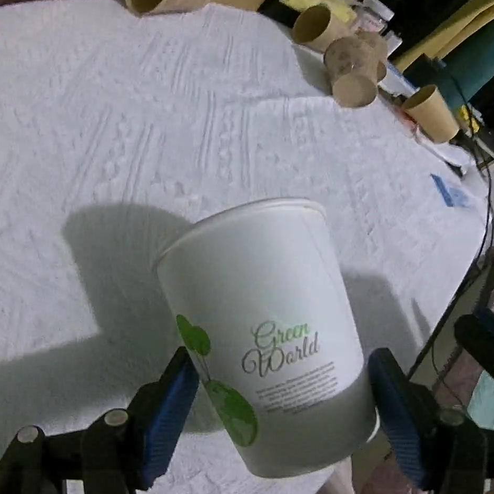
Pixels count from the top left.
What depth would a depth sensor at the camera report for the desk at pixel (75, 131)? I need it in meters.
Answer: 0.155
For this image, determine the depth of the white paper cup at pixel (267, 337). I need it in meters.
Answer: 0.086
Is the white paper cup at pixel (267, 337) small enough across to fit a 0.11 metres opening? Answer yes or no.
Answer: yes
